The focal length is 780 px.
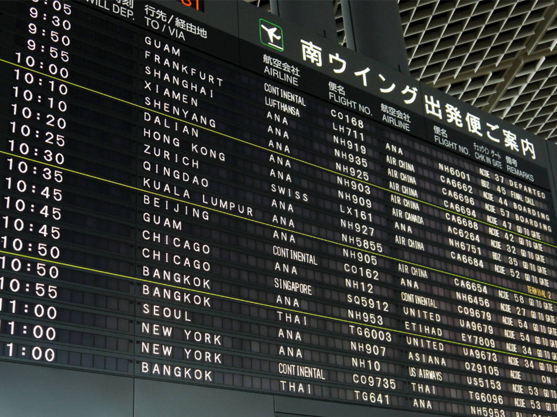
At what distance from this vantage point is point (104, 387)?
522cm

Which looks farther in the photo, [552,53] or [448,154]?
[552,53]

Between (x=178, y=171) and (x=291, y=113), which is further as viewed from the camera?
(x=291, y=113)

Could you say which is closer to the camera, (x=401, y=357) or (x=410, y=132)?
(x=401, y=357)

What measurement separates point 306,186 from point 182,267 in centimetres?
176

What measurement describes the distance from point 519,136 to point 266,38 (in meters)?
4.22

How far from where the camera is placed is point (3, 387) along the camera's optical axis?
480 cm

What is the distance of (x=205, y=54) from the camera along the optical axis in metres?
7.12

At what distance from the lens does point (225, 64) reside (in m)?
7.24

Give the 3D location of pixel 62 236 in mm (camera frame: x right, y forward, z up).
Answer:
(-1501, 5478, -194)

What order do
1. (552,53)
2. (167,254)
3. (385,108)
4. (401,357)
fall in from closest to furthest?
(167,254) < (401,357) < (385,108) < (552,53)

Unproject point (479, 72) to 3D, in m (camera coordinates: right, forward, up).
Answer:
(4.93, 19.17, 3.34)

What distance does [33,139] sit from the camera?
18.4 feet

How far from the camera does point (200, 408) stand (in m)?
5.63

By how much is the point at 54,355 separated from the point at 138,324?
67cm

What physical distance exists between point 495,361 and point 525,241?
1.89 metres

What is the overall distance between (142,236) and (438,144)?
432 cm

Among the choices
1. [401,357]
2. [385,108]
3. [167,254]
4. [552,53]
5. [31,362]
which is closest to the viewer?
[31,362]

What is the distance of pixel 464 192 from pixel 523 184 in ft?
4.42

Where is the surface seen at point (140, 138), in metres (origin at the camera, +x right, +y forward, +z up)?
(-1.10, 6.24, 0.55)

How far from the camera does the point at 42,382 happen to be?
495 cm

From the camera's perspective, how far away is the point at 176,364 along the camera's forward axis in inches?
222

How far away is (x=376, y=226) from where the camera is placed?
7.75 m
